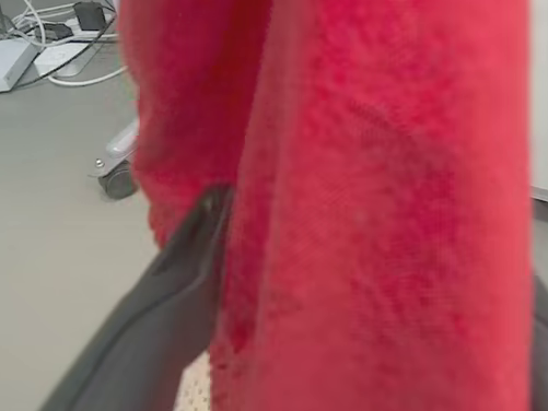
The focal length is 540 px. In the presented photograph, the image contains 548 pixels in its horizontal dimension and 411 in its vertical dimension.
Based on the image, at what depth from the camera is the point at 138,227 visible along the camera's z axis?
843 millimetres

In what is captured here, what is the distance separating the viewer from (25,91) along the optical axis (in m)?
1.18

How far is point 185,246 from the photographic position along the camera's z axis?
9.2cm

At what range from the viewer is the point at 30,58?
1266 mm

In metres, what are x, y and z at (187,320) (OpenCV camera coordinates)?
(-0.013, 0.017, 0.084)

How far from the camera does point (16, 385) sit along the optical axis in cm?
68.6

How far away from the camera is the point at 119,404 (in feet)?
0.23

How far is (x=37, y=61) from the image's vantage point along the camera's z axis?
123.7cm

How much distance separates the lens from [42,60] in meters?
1.24

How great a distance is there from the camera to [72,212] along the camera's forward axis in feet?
2.92
